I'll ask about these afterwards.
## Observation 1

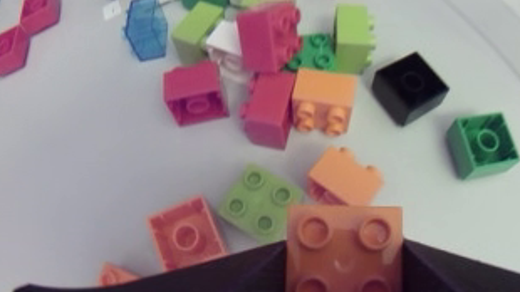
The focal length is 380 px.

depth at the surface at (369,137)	0.212m
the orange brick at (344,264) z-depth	0.094m
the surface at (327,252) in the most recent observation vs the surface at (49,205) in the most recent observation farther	the surface at (49,205) in the most recent observation
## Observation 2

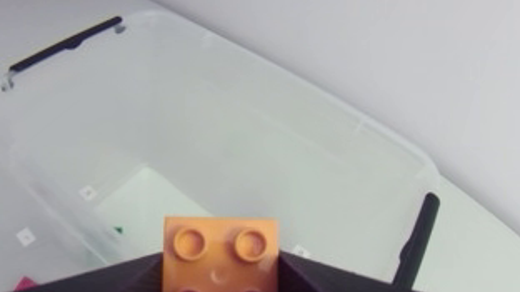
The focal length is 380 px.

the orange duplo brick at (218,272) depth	0.096m
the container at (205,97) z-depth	0.327m
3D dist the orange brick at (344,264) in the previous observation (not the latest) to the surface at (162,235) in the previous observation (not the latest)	0.113m
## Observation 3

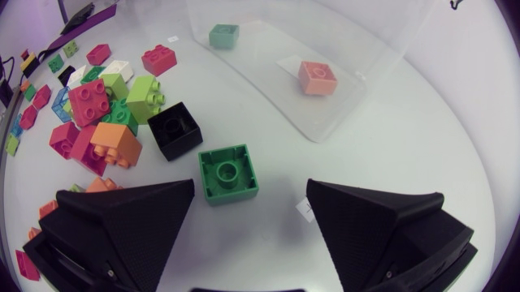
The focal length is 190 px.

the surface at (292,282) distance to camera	0.092m
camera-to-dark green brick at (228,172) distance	0.118m
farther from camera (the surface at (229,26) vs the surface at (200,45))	the surface at (200,45)
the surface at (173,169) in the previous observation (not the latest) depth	0.394m
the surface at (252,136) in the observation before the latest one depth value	0.320m
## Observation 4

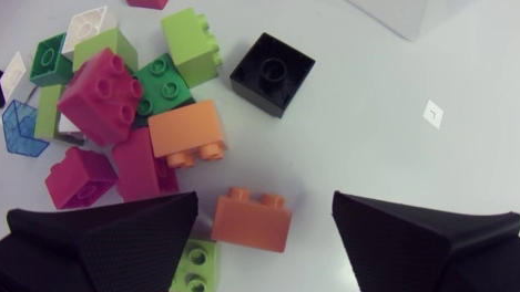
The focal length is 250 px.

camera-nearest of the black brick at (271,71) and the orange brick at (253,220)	the orange brick
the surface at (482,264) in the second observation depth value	0.423m
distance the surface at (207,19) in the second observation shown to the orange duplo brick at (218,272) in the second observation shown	0.645m
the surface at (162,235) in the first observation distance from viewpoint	0.182m
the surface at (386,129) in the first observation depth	0.212m
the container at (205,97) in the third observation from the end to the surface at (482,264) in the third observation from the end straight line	0.407m
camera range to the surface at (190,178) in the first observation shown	0.213m
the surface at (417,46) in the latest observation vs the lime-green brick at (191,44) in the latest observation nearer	the lime-green brick at (191,44) in the latest observation
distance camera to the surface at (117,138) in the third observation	0.103m
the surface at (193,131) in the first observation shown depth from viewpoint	0.226m
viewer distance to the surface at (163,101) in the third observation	0.158m
